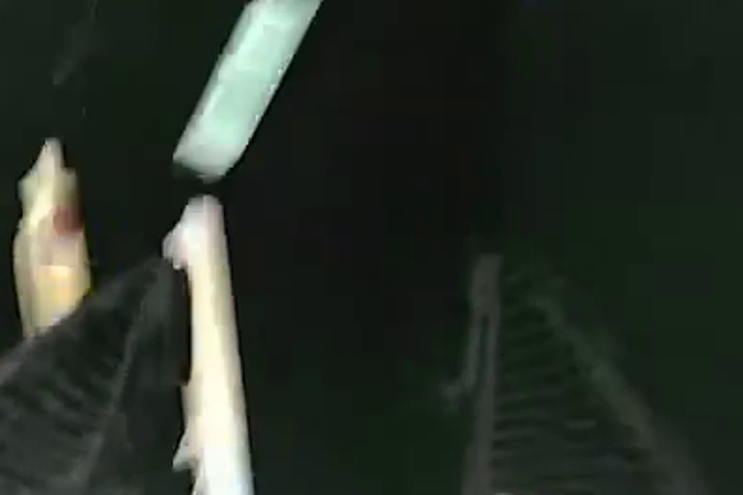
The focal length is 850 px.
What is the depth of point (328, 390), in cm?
25.1
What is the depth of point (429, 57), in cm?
27.1
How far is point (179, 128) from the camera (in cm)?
25.4
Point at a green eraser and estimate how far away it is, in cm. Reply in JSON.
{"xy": [247, 72], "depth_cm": 25.9}
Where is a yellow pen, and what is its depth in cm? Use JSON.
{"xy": [47, 241], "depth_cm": 23.9}
